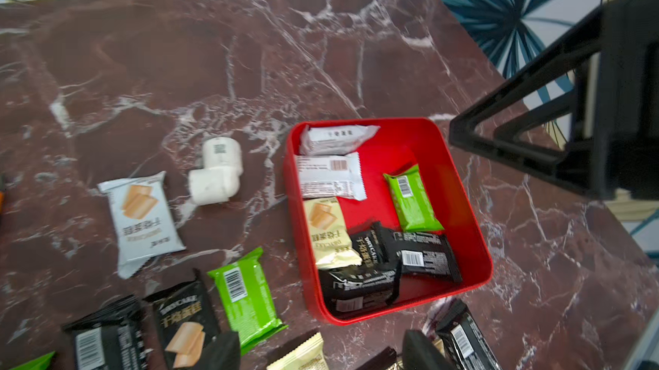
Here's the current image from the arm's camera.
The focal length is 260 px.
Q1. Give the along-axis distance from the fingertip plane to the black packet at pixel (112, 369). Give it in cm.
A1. 5.7

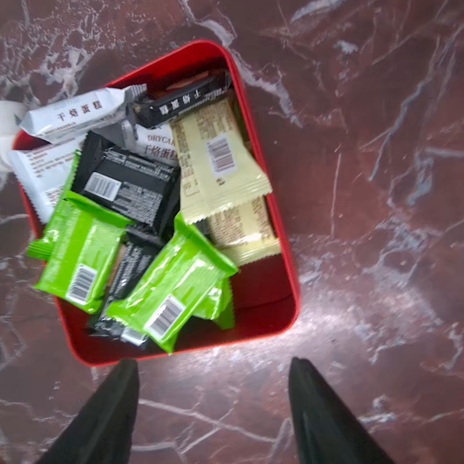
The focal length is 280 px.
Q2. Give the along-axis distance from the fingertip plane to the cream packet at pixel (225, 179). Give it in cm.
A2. 10.0

